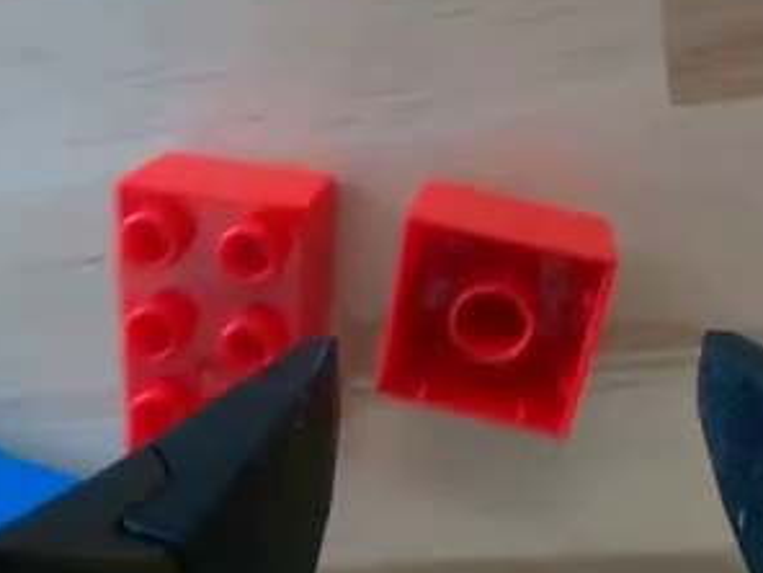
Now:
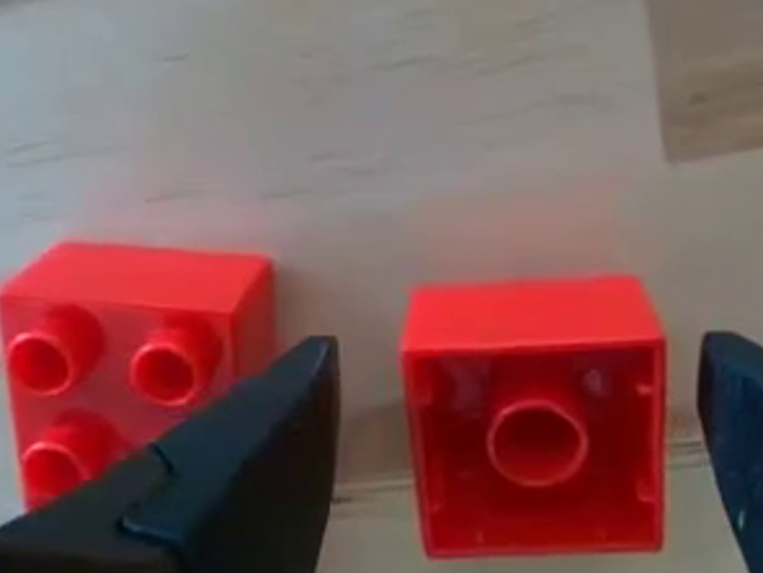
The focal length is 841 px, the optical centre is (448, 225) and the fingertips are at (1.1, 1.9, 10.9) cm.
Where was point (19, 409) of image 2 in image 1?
[125, 279]
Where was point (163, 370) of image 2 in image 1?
[244, 253]
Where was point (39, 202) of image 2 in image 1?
[153, 118]
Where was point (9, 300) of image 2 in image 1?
[124, 190]
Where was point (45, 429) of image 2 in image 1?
[144, 298]
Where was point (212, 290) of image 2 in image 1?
[288, 193]
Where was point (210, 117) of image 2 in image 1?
[294, 51]
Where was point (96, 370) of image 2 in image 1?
[190, 250]
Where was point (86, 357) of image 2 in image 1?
[183, 238]
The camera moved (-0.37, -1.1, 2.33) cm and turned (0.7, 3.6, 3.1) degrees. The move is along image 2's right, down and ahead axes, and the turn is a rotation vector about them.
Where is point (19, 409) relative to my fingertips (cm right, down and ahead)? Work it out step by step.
Same point in image 1: (125, 279)
Lens distortion: small
Without the rotation = (125, 279) rotated by (-0.7, -3.6, -3.1) degrees = (66, 310)
Shift in y = 310 - 409 = -99 px
Pixels from centre = 310 - 225 = 85 px
Depth = (focal length * move down - pixels from centre * move ahead) / shift = (841 * (-1.1) - 85 * 2.33) / (-99) = (-925.1 - 198.05) / (-99) = -1123.15 / (-99) = 11.3 cm
Right of the camera = (x - centre x) * depth / focal length = (19 - 448) * 11.3 / 841 = -5.8 cm
Down from the camera = (y - centre y) * depth / focal length = (409 - 225) * 11.3 / 841 = 2.5 cm
From the fingertips = (right, down, depth) - fingertips = (-5.8, 2.5, 11.3) - (1.1, 1.9, 10.9) = (-6.9, 0.6, 0.4) cm
Between the fingers? no
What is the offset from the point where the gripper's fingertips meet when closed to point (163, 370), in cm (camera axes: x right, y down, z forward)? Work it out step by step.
Same point in image 1: (244, 253)
Lens distortion: small
Without the rotation = (244, 253) rotated by (-0.7, -3.6, -3.1) degrees = (189, 277)
Shift in y = 277 - 370 = -93 px
Pixels from centre = 277 - 225 = 52 px
Depth = (focal length * move down - pixels from centre * move ahead) / shift = (841 * (-1.1) - 52 * 2.33) / (-93) = (-925.1 - 121.16) / (-93) = -1046.26 / (-93) = 11.3 cm
Right of the camera = (x - centre x) * depth / focal length = (163 - 448) * 11.3 / 841 = -3.8 cm
Down from the camera = (y - centre y) * depth / focal length = (370 - 225) * 11.3 / 841 = 1.9 cm
From the fingertips = (right, down, depth) - fingertips = (-3.8, 1.9, 11.3) - (1.1, 1.9, 10.9) = (-4.9, 0.0, 0.4) cm
Between the fingers? maybe
